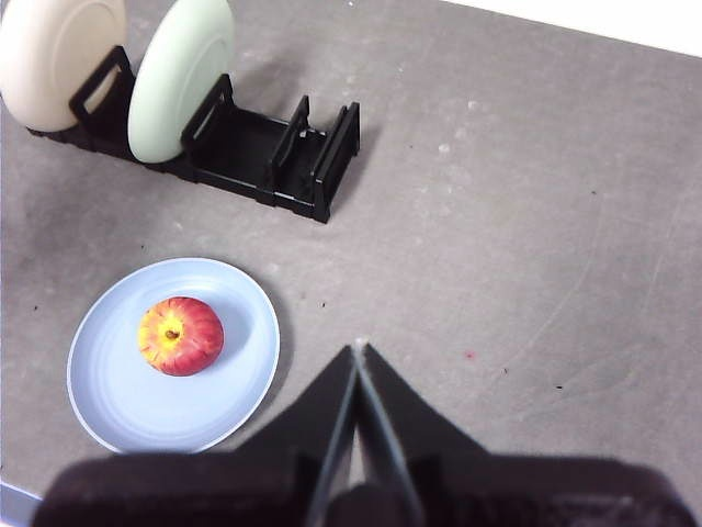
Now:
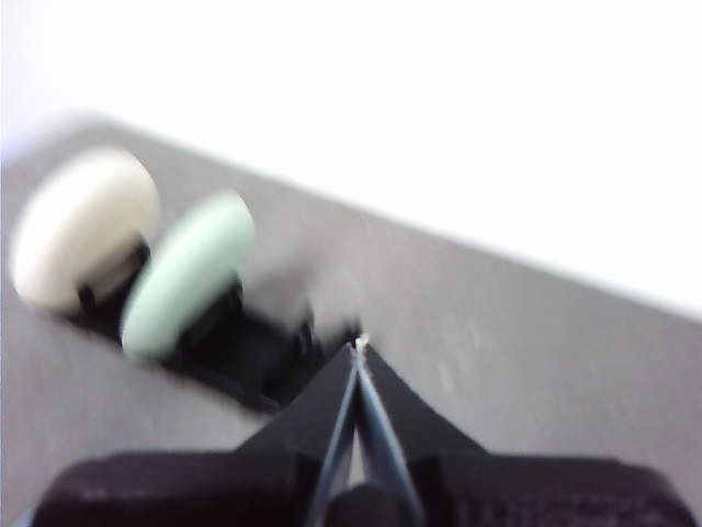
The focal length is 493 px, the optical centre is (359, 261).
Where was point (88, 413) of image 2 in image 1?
[121, 224]
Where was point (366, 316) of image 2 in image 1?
[362, 100]
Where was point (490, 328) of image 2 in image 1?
[488, 93]
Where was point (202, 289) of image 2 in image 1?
[193, 91]
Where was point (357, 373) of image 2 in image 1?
on the gripper
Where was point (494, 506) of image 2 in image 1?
on the gripper
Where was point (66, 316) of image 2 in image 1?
[67, 140]
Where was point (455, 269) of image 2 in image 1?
[449, 35]
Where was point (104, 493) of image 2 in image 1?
on the gripper
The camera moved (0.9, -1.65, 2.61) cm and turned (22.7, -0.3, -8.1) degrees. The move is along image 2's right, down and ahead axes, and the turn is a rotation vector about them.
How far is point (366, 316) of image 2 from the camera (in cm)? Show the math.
Same point in image 1: (362, 100)
Lens distortion: small
With the camera's turn undone = (362, 100) rotated by (-22.7, 0.3, 8.1) degrees = (372, 302)
Shift in y = 302 - 316 = -14 px
Pixels from centre = 302 - 261 = 41 px
Depth = (focal length * move down - pixels from centre * move ahead) / shift = (493 * (-1.65) - 41 * 2.61) / (-14) = (-813.45 - 107.01) / (-14) = -920.46 / (-14) = 65.7 cm
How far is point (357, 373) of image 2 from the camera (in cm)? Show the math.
Same point in image 1: it moves with the camera, so can't triangulate
Estimated depth ~ 11.0 cm
